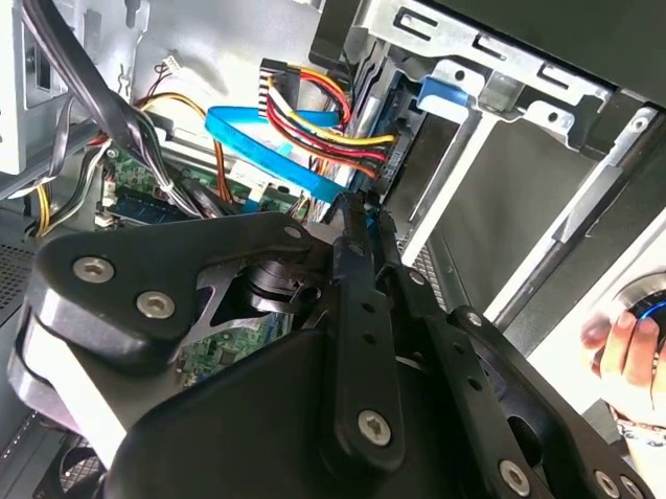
[request] Nearer to camera: the surface at 652,169, or the surface at 41,81?
[reply] surface at 652,169
[request] How far does the surface at 638,235 lie from the point of view of this shot (metres)? Roughly is fine. Leave out the unit.
[reply] 0.14
[request] Depth-wise, the surface at 51,307 or the surface at 602,177: which comes first?
[reply] surface at 51,307
[request] Tell which is farther away: the surface at 36,360 or the surface at 530,227.
[reply] surface at 530,227
[request] Let me check the distance from the surface at 602,177 to the surface at 530,227. Measure in metres. Roughly is fine. Leave out the unit.
[reply] 0.06
